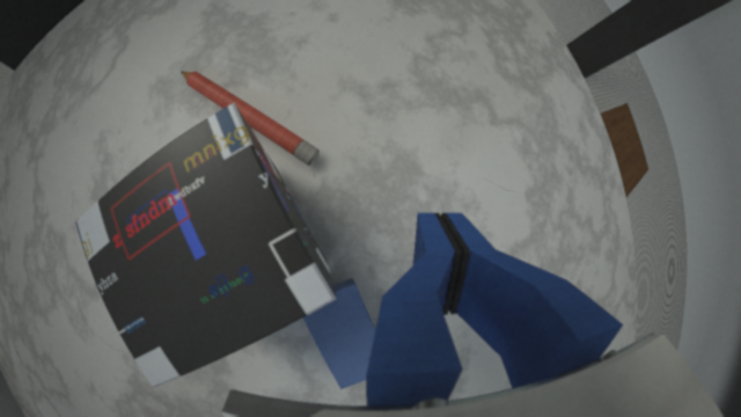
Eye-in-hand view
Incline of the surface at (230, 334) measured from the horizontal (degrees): 0
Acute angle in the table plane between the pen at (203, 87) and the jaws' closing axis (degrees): 32
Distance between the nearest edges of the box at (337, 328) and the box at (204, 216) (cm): 1
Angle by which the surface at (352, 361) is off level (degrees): 0
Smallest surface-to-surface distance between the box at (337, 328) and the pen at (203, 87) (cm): 7
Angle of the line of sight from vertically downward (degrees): 12
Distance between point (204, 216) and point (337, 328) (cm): 10
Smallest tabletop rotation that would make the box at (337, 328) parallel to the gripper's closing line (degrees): 68
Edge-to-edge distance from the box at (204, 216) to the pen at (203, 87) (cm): 1
